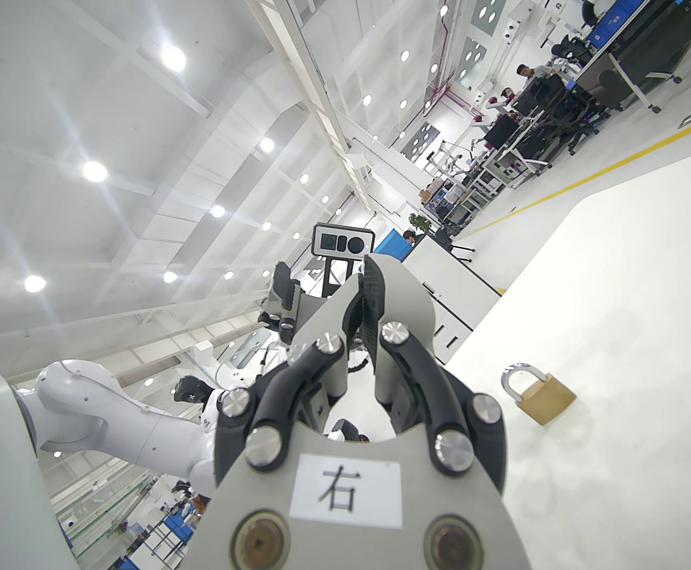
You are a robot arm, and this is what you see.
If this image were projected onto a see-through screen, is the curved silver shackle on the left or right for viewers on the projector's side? right
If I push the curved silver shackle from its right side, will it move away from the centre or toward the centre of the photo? toward the centre
